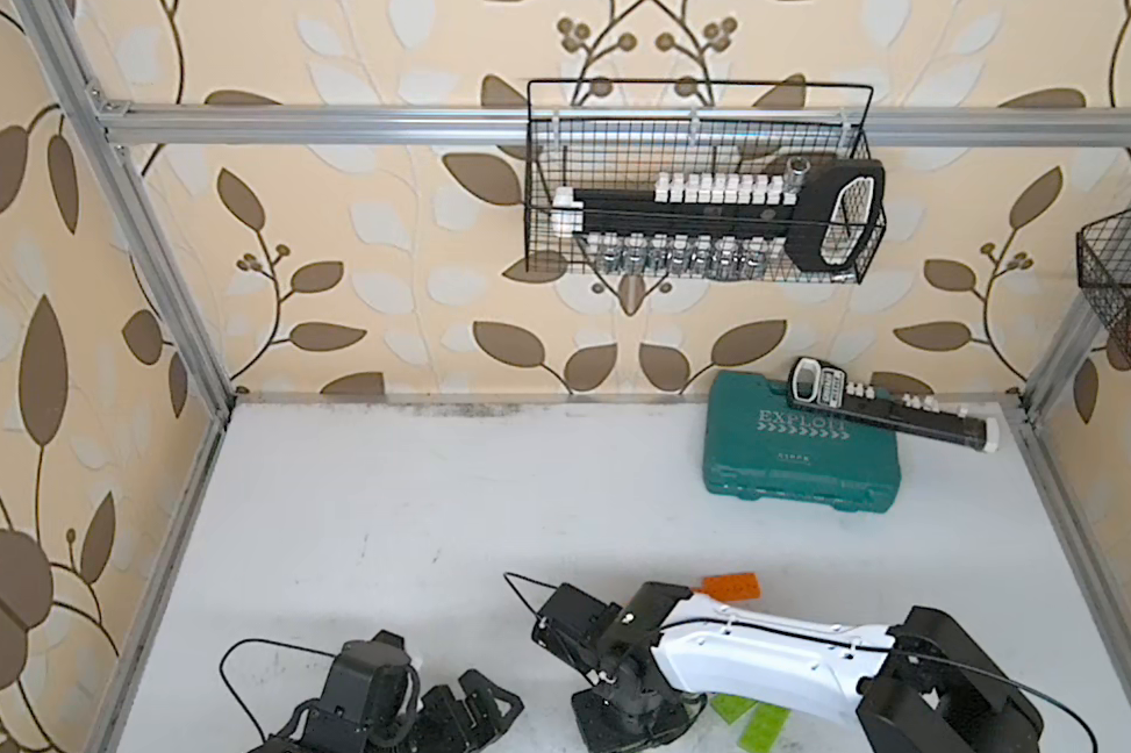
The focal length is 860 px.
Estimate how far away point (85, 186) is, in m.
0.947
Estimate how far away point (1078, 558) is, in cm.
108.1
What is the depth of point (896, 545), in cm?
108.4
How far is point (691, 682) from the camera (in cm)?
64.3
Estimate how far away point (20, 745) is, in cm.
84.4
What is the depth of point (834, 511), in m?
1.098
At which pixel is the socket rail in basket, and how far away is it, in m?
(822, 216), 0.849 m
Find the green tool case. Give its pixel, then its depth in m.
(763, 445), 1.120 m
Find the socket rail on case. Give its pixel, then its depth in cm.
(821, 385), 115.1 cm
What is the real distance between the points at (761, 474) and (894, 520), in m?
0.182
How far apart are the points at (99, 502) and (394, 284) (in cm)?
43.9
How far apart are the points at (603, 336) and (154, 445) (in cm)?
59.8
